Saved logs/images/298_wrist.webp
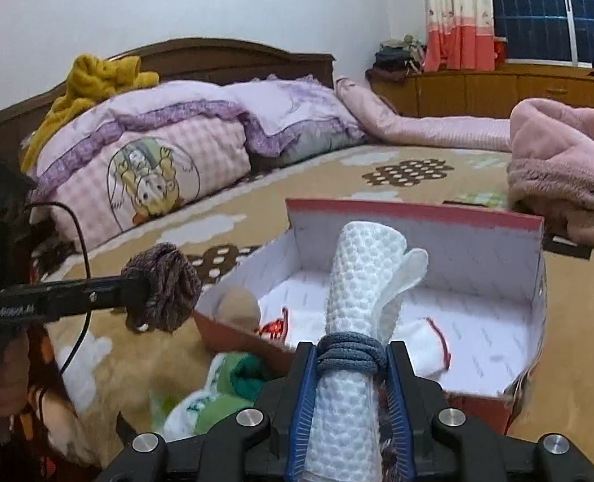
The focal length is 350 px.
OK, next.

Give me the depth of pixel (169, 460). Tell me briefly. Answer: Maybe 6.7 cm.
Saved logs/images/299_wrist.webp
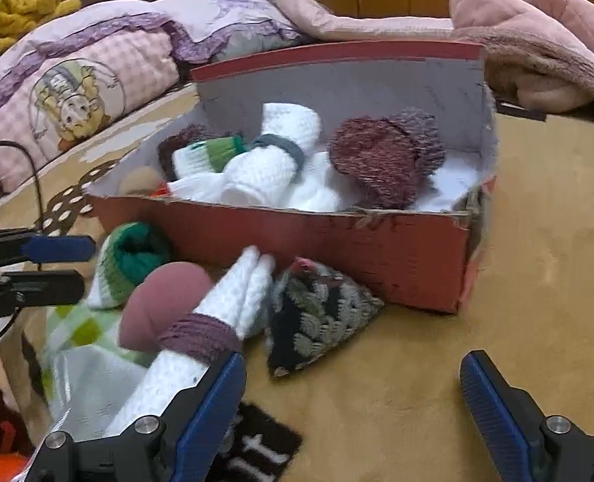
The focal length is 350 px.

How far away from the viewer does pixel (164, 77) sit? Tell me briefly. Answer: Somewhere near 86.3 cm.
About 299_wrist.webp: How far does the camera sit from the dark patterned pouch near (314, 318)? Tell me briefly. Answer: That's 12.5 cm.
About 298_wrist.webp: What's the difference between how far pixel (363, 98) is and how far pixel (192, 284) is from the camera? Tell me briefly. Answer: Just about 107.2 cm.
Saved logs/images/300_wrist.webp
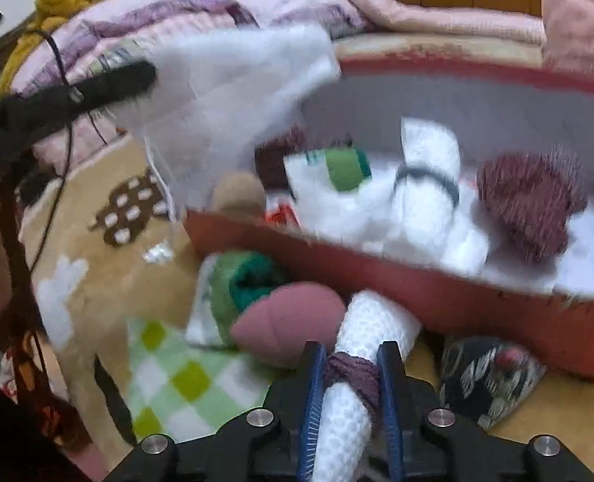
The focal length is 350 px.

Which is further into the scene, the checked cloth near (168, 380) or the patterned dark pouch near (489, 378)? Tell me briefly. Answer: Looks like the checked cloth.
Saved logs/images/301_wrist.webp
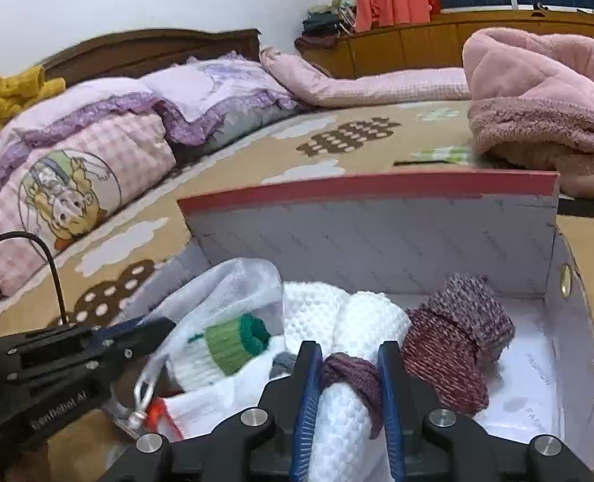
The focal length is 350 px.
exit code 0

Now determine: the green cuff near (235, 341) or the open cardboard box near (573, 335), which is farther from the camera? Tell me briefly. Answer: Farther: the green cuff
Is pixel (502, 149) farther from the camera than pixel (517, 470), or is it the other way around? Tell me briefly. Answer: Pixel (502, 149) is more distant.
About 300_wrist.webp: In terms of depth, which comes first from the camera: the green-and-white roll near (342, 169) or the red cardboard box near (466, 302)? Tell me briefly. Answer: The red cardboard box.
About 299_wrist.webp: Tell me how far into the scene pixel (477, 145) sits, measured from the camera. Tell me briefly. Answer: About 23.4 cm.
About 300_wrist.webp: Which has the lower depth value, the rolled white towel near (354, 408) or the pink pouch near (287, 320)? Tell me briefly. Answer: The rolled white towel, it seems.
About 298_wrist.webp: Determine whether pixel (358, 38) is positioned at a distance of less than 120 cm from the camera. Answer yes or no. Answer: no
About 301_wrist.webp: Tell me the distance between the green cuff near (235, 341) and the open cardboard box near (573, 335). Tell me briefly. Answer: That's roughly 17.3 cm.
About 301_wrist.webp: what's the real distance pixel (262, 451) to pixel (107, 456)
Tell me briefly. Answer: 18.9 cm
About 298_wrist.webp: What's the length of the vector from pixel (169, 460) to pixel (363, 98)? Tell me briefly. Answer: Just about 141.5 cm.
